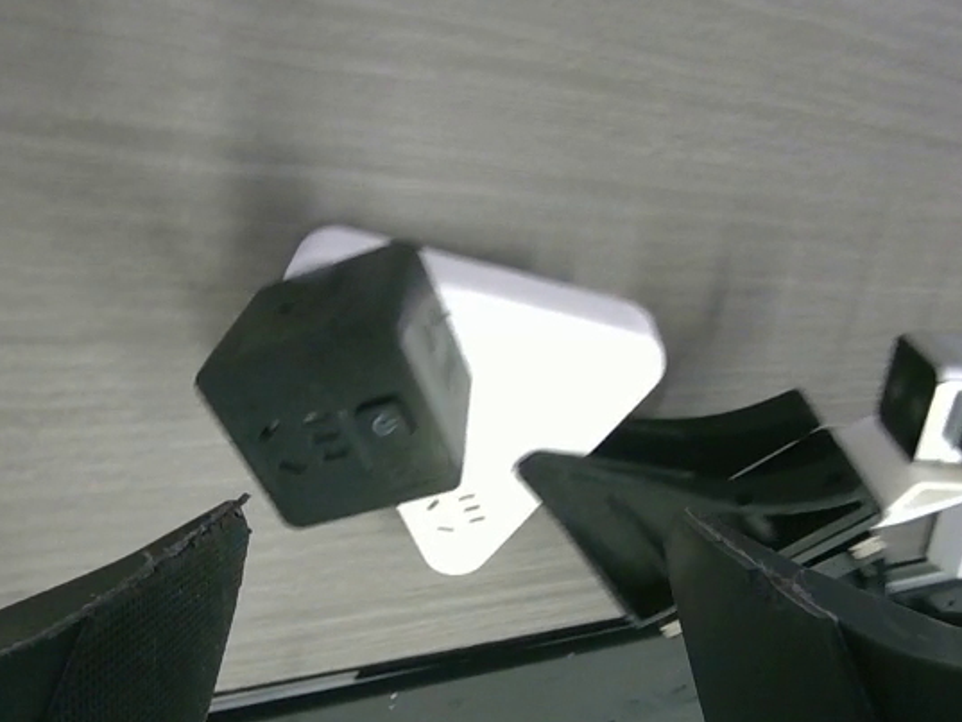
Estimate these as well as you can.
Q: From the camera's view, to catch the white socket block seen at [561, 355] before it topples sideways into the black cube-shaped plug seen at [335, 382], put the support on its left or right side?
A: Left
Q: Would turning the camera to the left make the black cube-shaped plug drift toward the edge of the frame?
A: No
